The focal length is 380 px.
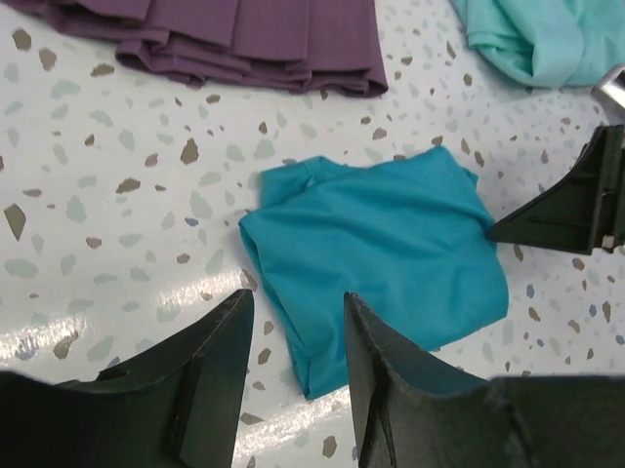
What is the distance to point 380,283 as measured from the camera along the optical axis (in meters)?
0.320

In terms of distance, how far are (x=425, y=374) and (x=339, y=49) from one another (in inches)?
14.01

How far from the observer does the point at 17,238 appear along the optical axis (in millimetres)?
268

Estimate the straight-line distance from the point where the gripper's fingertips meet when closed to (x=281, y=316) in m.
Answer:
0.169

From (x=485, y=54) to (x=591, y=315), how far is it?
352mm

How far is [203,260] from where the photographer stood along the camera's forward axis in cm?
31.0

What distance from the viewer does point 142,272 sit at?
29.1 cm

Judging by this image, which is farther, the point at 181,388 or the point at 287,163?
the point at 287,163

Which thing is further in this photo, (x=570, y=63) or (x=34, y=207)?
(x=570, y=63)

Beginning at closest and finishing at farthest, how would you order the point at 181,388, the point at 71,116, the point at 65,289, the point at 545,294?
the point at 181,388 < the point at 65,289 < the point at 71,116 < the point at 545,294

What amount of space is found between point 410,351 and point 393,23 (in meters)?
0.479

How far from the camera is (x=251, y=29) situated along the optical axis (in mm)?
344

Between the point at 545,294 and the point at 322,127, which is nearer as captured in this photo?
the point at 322,127

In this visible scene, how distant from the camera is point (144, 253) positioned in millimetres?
295

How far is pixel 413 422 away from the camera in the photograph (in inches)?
1.99

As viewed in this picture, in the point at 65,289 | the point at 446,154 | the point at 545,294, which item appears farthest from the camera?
the point at 545,294

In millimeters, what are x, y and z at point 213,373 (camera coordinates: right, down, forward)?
(-24, 31, 87)

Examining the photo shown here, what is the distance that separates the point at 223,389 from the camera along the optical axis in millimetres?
97

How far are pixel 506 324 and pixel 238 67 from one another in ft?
1.224

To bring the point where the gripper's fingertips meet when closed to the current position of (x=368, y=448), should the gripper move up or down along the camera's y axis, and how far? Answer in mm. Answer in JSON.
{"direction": "down", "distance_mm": 22}

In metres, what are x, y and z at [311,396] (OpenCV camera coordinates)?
(-0.006, 0.123, 0.292)

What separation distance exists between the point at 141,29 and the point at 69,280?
0.210 meters

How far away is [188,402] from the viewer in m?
0.071

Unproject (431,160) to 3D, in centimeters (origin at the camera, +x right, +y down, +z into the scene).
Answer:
(11.1, -7.6, 37.4)

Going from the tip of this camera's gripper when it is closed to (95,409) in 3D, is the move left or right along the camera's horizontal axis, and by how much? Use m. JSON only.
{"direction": "left", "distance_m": 0.018}

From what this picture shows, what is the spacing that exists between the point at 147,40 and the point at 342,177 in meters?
0.199

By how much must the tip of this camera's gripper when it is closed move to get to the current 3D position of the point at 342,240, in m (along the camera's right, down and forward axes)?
(0.028, -0.022, 0.175)
